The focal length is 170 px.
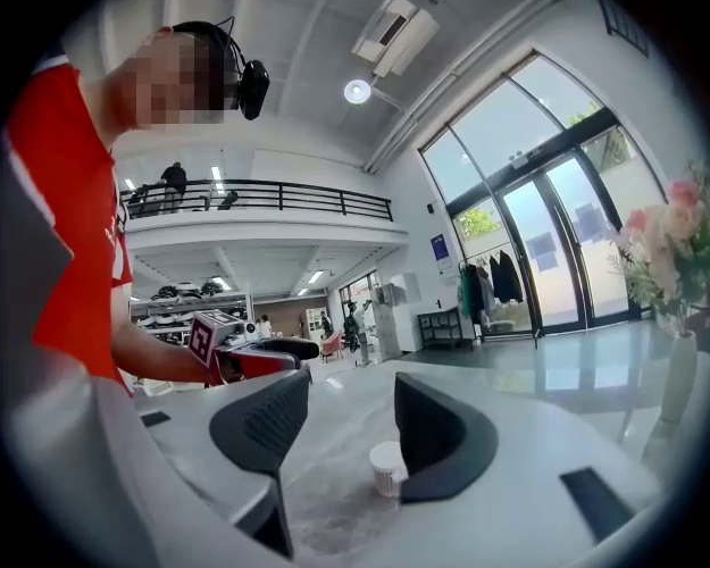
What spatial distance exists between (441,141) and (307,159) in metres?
2.904

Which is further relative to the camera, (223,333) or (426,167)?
(426,167)

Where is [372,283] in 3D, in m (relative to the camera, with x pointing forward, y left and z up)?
(5.104, -0.513, 0.017)

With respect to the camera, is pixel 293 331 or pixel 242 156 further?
pixel 293 331

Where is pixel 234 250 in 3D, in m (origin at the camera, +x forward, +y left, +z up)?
(2.709, 2.190, 0.611)

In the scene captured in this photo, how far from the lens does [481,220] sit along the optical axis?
93.80 inches

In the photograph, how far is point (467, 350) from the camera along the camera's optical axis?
220.0 cm

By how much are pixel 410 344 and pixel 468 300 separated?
137.0 centimetres

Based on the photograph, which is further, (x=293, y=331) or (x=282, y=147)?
(x=293, y=331)

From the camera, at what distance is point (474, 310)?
7.292 feet

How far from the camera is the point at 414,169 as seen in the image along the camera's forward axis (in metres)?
3.111

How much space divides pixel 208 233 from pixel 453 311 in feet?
12.832

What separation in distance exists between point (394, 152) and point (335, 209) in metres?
2.211

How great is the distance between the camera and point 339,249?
3.749 meters

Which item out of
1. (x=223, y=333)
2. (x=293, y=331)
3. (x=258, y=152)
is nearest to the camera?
(x=223, y=333)

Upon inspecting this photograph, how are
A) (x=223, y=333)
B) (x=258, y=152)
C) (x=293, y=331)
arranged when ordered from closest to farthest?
(x=223, y=333), (x=258, y=152), (x=293, y=331)

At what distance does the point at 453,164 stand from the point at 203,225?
432.1 cm

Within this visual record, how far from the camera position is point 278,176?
2830mm

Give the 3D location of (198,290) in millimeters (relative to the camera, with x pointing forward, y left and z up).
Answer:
(1805, 2086, -82)

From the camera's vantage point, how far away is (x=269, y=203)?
2.638 m

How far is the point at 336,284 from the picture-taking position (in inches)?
219.76

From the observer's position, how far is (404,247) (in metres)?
3.587

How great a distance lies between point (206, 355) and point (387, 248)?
405.1 centimetres
